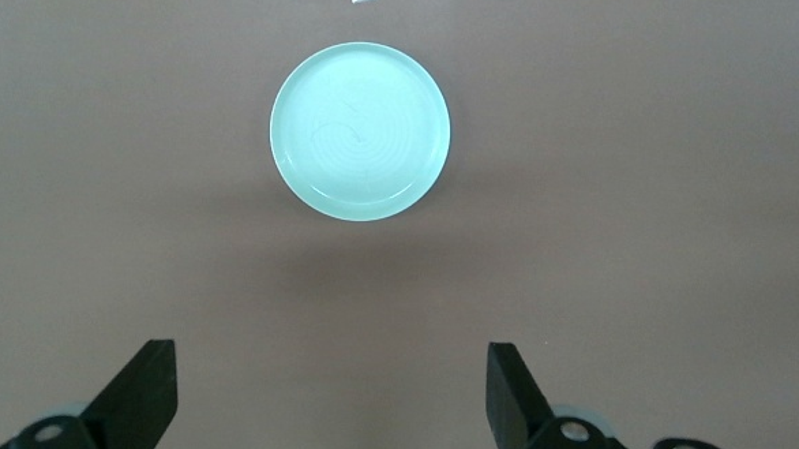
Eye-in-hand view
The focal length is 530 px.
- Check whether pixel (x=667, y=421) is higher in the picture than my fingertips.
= no
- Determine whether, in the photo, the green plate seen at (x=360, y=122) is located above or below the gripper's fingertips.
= above
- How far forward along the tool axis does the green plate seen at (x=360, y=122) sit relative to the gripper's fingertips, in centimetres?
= 39.8
